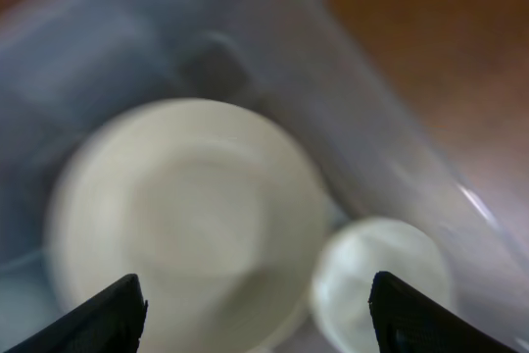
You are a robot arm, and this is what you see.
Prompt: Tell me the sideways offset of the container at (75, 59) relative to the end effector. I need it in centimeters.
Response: left by 13 cm

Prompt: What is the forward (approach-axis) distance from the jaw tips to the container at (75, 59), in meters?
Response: 0.16 m

